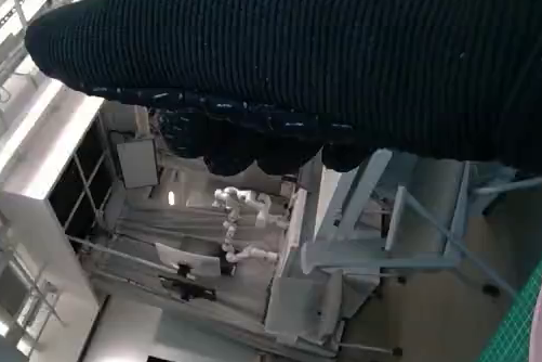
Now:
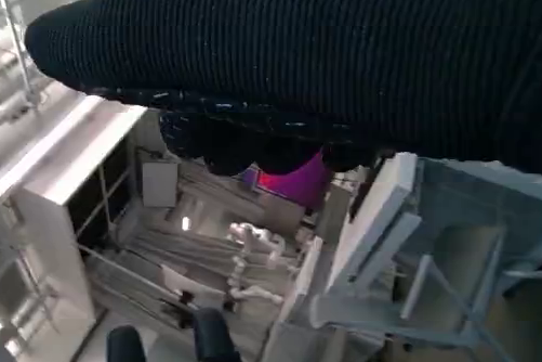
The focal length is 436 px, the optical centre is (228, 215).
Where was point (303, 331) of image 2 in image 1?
[301, 281]
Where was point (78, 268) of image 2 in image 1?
[72, 259]
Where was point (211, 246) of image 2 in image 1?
[200, 216]
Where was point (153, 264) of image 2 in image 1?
[146, 244]
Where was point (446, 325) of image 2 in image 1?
[429, 250]
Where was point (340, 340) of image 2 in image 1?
[337, 284]
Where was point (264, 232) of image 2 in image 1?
[249, 193]
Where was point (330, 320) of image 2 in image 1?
[318, 264]
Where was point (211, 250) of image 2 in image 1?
[200, 220]
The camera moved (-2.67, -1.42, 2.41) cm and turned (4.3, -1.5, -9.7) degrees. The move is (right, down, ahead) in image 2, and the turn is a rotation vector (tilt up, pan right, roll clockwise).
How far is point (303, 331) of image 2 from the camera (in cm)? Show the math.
In image 1: (301, 281)
Lens distortion: small
Corrected for the turn = (301, 281) rotated by (-4.3, 1.5, 9.7) degrees = (299, 328)
Parallax in x = 299 - 303 = -4 px, too small to triangulate
Estimated depth: about 326.3 cm
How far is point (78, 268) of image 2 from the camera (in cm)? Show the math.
In image 1: (72, 259)
Lens distortion: small
Corrected for the turn = (72, 259) rotated by (-4.3, 1.5, 9.7) degrees = (76, 266)
Parallax in x = 76 - 78 = -2 px, too small to triangulate
Estimated depth: about 366.9 cm
